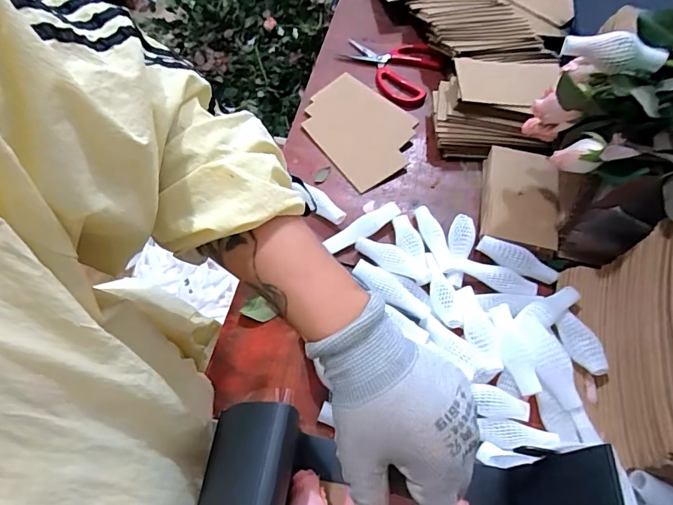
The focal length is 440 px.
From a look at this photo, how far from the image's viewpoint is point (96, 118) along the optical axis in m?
0.21

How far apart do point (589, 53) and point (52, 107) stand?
0.46 metres

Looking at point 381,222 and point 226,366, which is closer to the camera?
point 226,366

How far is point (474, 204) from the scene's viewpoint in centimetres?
58.1

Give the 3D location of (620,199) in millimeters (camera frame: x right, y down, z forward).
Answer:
(273, -51, 451)

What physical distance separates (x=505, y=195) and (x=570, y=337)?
0.17 meters

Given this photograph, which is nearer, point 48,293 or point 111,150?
point 48,293

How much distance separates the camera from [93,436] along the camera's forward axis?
21.0 cm

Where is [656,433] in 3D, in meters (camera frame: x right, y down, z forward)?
(0.263, 0.150, 0.389)

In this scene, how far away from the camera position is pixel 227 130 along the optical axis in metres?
0.29

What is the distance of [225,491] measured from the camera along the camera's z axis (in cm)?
26.8

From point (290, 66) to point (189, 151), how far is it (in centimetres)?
169.3

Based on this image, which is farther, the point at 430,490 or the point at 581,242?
the point at 581,242

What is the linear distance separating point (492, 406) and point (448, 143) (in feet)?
1.12

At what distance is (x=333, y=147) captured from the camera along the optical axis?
1.982 feet

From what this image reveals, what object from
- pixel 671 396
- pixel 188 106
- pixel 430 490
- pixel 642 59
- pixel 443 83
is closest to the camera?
pixel 430 490

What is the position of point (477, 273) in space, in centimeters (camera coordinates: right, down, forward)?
(15.5, 2.3, 50.4)

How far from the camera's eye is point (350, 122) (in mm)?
638

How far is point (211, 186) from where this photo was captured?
271mm

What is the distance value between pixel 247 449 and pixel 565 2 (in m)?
0.95

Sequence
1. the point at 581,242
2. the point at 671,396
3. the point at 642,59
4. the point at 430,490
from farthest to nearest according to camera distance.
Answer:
the point at 581,242 → the point at 642,59 → the point at 671,396 → the point at 430,490

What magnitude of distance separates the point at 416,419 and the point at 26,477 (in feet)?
0.61

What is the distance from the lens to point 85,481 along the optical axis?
20.1 centimetres
